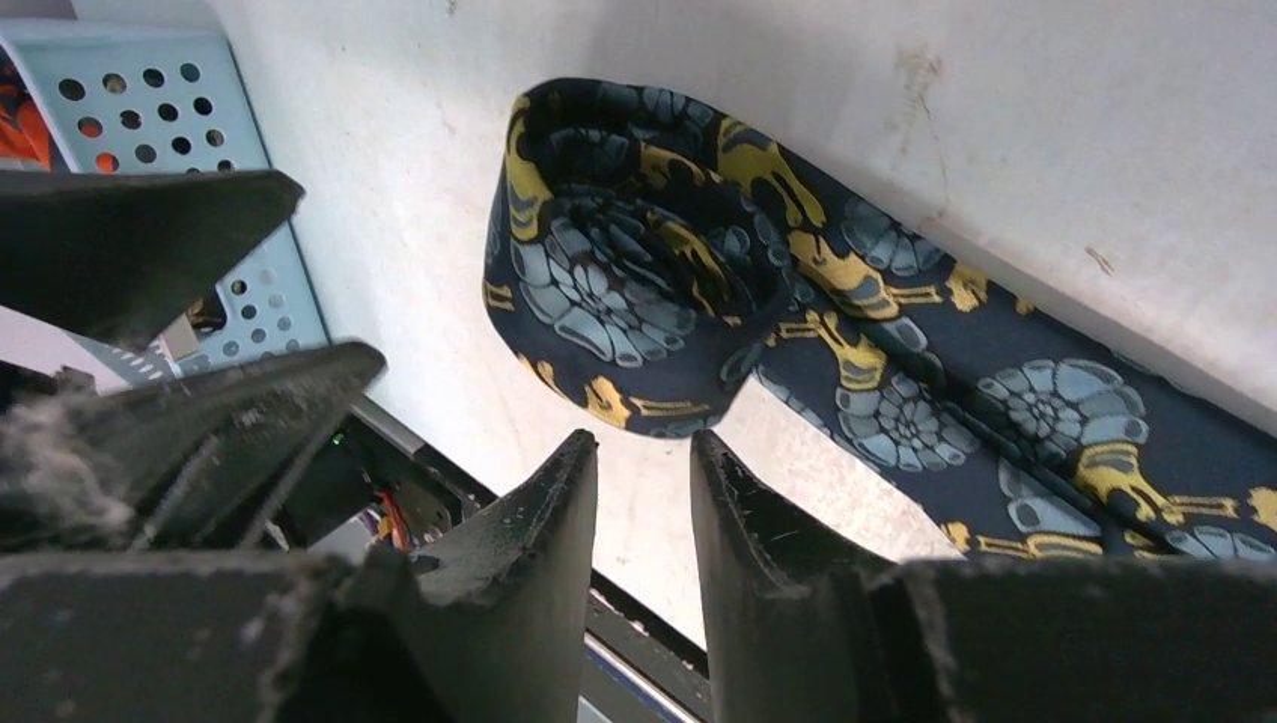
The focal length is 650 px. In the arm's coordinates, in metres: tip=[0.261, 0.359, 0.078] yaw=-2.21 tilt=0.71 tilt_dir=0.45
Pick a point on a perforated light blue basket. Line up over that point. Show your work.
Perforated light blue basket: pixel (134, 89)
Spot straight below the gripper: (687, 401)
Error right in the image ≈ -0.286 m
Error up in the image ≈ 0.048 m
Image right, in the arm's axes = (cos(yaw), sin(yaw)) = (cos(-2.21), sin(-2.21)) = (-0.597, -0.803)
Image up, in the arm's axes = (-sin(yaw), cos(yaw)) = (0.803, -0.597)
Move = error right × image right + error up × image up = -0.286 × (-0.597, -0.803) + 0.048 × (0.803, -0.597) = (0.209, 0.201) m
New position = tip + move = (0.261, 0.359) + (0.209, 0.201) = (0.470, 0.560) m
Length of the move = √(0.209² + 0.201²) = 0.290 m
Lined up before the move (within 0.02 m)? 0.290 ≥ 0.02, so no
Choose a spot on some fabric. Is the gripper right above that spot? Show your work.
Fabric: pixel (693, 267)
Spot straight below the gripper: (687, 401)
Error right in the image ≈ -0.011 m
Error up in the image ≈ 0.027 m
Image right, in the arm's axes = (cos(yaw), sin(yaw)) = (cos(-2.21), sin(-2.21)) = (-0.597, -0.803)
Image up, in the arm's axes = (-sin(yaw), cos(yaw)) = (0.803, -0.597)
Move = error right × image right + error up × image up = -0.011 × (-0.597, -0.803) + 0.027 × (0.803, -0.597) = (0.028, -0.007) m
New position = tip + move = (0.261, 0.359) + (0.028, -0.007) = (0.289, 0.352) m
Length of the move = √(0.028² + (-0.007)²) = 0.029 m
Lined up (within 0.02 m)? 0.029 ≥ 0.02, so no
